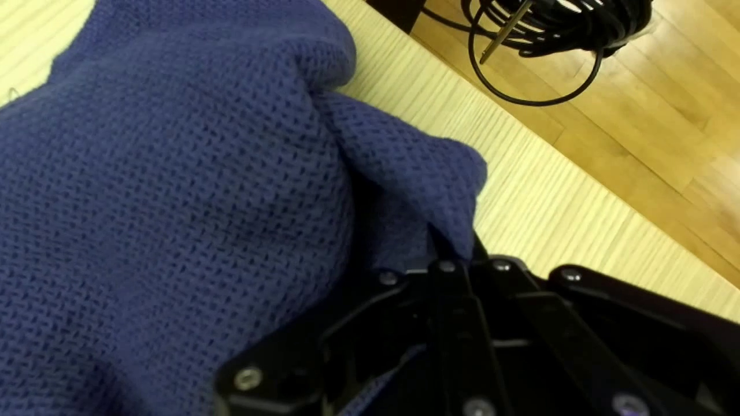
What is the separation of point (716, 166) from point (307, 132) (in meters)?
1.329

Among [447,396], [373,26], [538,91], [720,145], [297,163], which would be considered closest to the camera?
[447,396]

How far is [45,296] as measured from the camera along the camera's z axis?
0.141 m

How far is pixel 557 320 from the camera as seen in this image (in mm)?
92

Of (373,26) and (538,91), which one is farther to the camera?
(538,91)

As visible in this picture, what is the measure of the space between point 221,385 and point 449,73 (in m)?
0.213

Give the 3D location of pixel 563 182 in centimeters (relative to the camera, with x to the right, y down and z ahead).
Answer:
(11.5, -1.2, 25.6)

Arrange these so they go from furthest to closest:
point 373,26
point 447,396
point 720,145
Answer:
1. point 720,145
2. point 373,26
3. point 447,396

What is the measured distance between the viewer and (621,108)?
1074mm

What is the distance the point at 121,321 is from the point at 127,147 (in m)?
0.059

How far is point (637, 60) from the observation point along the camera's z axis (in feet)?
3.563

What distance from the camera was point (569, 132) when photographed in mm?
1055

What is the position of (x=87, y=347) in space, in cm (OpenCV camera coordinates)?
(-9.6, 4.8, 14.1)

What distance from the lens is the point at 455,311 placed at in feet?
0.313

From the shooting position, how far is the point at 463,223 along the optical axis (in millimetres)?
139

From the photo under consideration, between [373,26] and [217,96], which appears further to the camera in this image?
[373,26]

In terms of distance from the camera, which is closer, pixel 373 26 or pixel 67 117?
pixel 67 117

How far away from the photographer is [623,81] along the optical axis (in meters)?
1.078

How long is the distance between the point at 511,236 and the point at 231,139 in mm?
174

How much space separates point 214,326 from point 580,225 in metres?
0.216

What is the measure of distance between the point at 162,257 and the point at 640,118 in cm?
122.6

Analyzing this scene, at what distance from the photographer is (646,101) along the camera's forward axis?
108.4 centimetres

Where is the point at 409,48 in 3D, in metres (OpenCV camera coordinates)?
(0.020, -0.090, 0.245)
